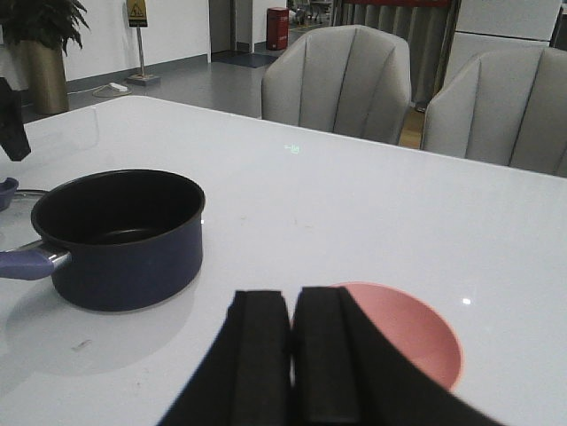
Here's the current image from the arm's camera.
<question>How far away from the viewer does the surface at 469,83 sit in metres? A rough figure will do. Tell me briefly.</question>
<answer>The surface at 469,83 sits about 1.18 m away.</answer>
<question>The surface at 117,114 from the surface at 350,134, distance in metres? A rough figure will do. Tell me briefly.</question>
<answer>Roughly 0.72 m in a straight line.</answer>
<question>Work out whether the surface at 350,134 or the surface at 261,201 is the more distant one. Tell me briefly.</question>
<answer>The surface at 350,134 lies farther out.</answer>
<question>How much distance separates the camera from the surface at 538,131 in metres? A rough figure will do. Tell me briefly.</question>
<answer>I'd say 1.16 m.</answer>
